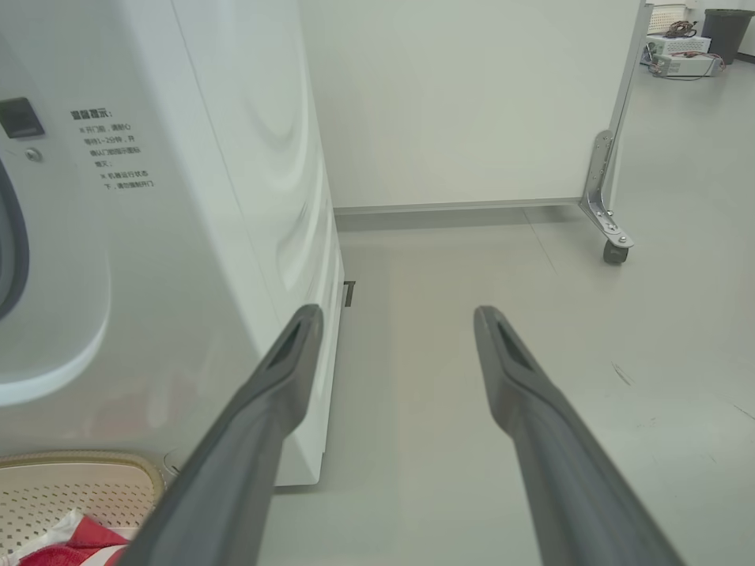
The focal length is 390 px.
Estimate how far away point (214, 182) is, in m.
0.239
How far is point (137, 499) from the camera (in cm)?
39.8
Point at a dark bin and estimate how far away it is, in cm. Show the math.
Pixel: (731, 24)
Endpoints: (703, 21), (742, 39)
Apparent size = √((742 − 703)² + (39 − 21)²) = 43 px
True size ≈ 22.9 cm
Distance = focal length × true size ÷ apparent size = 390 × 22.9 ÷ 43 = 207.7 cm
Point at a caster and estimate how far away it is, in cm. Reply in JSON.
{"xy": [615, 251], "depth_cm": 76.7}
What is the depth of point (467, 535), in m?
0.421
